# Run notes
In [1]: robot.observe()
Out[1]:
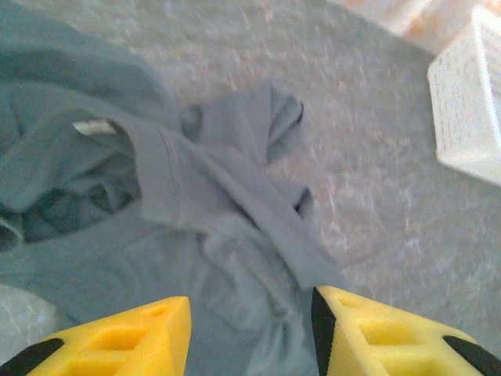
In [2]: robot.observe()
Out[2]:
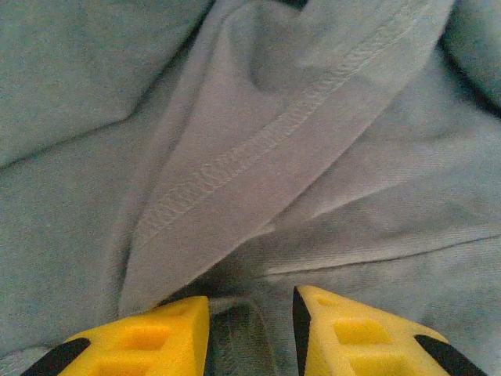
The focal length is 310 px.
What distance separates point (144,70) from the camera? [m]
around 0.108 meters
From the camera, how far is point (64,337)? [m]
around 0.109 meters
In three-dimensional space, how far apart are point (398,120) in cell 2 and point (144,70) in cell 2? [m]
around 0.102 meters
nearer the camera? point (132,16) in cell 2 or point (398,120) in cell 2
point (132,16) in cell 2
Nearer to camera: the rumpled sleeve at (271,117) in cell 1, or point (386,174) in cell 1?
the rumpled sleeve at (271,117) in cell 1
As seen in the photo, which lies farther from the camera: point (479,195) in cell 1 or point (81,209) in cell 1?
point (479,195) in cell 1
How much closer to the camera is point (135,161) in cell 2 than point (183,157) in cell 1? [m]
0.111 meters
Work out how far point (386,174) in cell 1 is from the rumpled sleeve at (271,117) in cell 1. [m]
around 0.205 meters
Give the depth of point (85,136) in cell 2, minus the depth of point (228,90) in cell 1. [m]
-0.246 meters
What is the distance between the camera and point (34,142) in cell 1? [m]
around 0.199 meters
